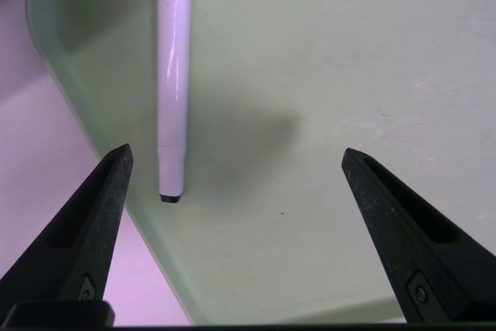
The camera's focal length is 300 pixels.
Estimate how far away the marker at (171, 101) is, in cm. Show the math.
True span ≈ 1.6 cm
Edge pixels: (157, 101), (187, 101)
Apparent span = 187 - 157 = 30 px
Distance from the camera = focal length * true span / apparent span = 300 * 1.6 / 30 = 16.0 cm
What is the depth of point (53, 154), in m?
0.199
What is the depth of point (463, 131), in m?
0.153
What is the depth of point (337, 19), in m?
0.147
